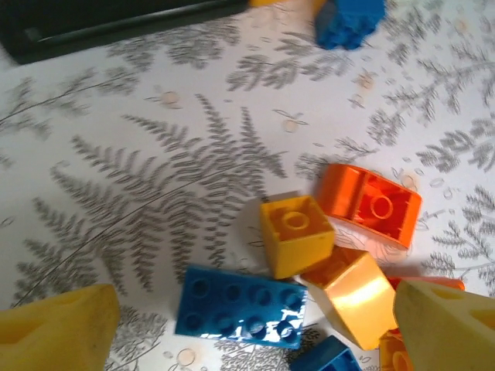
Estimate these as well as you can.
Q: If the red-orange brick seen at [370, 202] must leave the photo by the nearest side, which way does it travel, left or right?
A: right
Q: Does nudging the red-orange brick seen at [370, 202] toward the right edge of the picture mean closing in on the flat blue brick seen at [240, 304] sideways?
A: no
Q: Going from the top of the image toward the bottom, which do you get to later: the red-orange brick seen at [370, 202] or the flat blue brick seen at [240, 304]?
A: the flat blue brick
